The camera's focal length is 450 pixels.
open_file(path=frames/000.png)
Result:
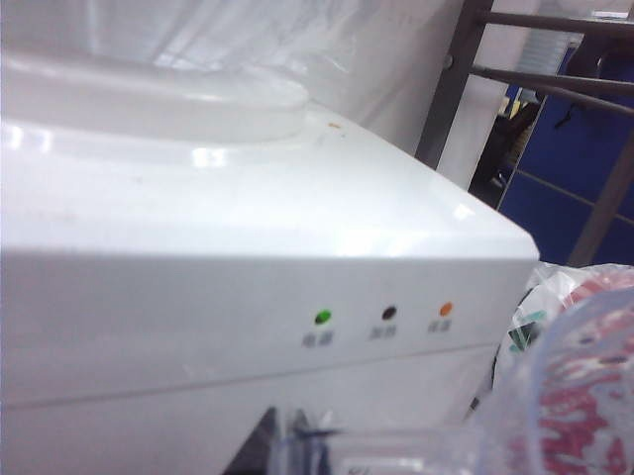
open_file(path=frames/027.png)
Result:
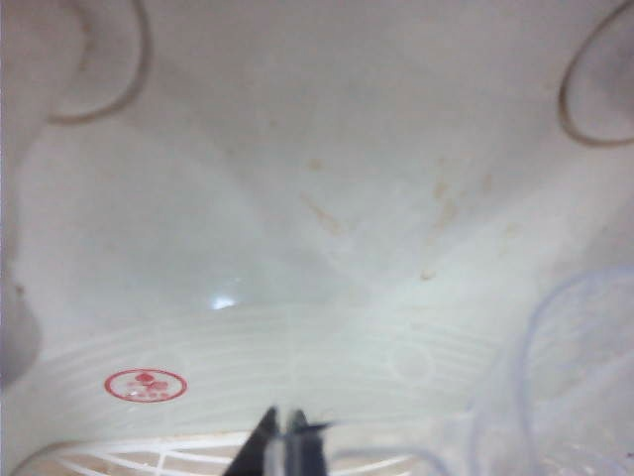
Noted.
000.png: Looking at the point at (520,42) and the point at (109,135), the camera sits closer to the point at (109,135).
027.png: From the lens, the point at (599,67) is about 3.1 inches away.
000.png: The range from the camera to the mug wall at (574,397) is 5.8 inches.
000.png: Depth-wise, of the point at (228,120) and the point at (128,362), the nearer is the point at (128,362).
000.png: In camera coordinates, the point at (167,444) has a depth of 5.0 inches.
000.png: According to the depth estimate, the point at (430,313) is 6.0 inches from the camera.
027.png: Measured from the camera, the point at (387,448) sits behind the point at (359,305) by 2.6 inches.
